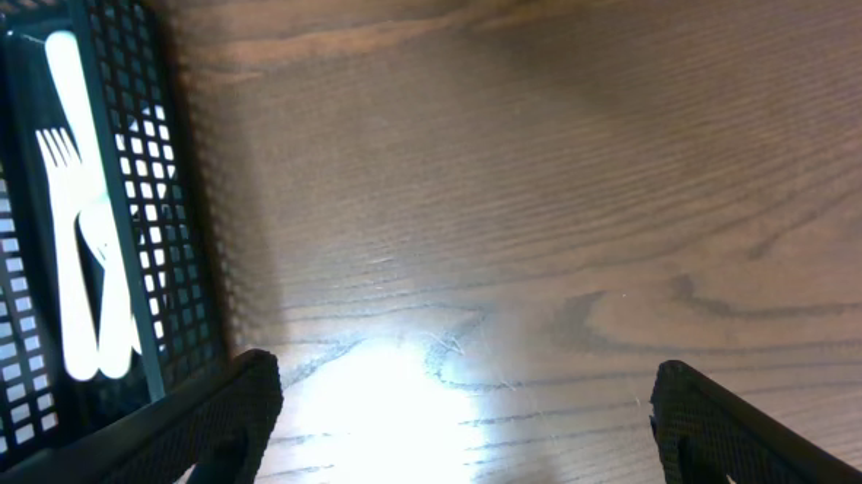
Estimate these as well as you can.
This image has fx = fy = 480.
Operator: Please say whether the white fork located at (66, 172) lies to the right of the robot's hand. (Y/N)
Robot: N
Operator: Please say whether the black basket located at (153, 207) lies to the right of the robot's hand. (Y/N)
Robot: N
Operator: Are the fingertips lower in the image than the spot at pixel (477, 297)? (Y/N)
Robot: Y.
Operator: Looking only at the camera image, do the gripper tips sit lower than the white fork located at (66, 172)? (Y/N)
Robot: Y.
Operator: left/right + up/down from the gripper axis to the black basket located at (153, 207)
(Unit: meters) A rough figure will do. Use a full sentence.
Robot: To line the gripper up with the black basket located at (153, 207) in its own frame, it should move 0.17 meters to the left and 0.03 meters down.
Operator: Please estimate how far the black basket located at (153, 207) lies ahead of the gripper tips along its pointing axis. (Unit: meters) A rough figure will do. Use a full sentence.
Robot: Along the gripper's pointing direction, the black basket located at (153, 207) lies ahead of the fingertips by 0.16 meters.
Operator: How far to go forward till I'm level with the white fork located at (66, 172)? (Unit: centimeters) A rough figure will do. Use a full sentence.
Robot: Looking down the gripper's axis, the fingertips are behind the white fork located at (66, 172) by 20 centimeters.
